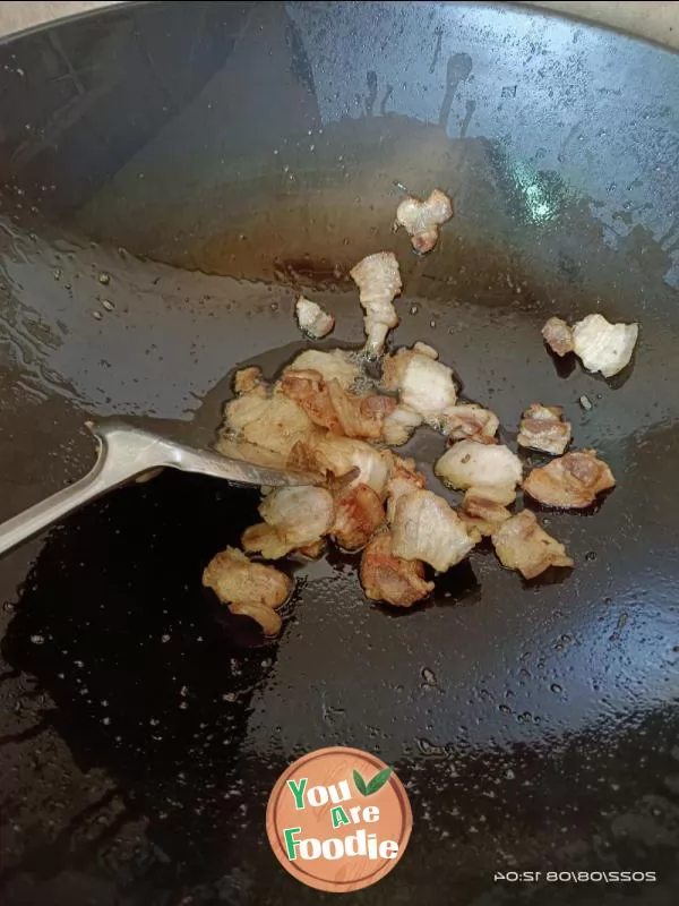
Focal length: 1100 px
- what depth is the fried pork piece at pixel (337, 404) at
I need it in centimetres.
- 44.5 cm, roughly.
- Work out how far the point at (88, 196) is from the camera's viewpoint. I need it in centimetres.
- It's roughly 45.2 cm from the lens.
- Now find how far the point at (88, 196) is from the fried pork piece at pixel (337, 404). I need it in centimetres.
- The distance is about 13.4 cm.
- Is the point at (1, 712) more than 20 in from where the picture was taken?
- No.
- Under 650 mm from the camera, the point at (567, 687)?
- Yes.
